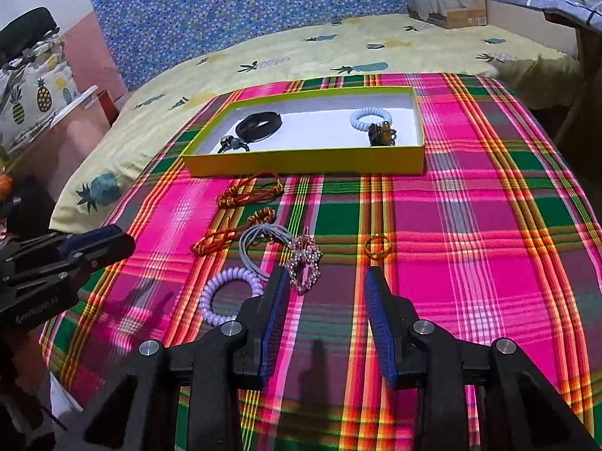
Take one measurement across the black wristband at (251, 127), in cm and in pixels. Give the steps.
True size ~ 6.4 cm
Edges: (235, 133), (281, 119)
Apparent size = sqrt((281 - 235)**2 + (133 - 119)**2) = 48 px
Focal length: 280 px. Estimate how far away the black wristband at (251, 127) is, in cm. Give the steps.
Distance = focal length * true size / apparent size = 280 * 6.4 / 48 = 37.3 cm
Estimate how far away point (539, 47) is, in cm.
78.6
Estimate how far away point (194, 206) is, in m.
0.283
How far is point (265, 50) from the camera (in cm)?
110.9
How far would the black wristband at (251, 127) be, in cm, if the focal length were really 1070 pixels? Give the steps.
Distance = focal length * true size / apparent size = 1070 * 6.4 / 48 = 142.7 cm
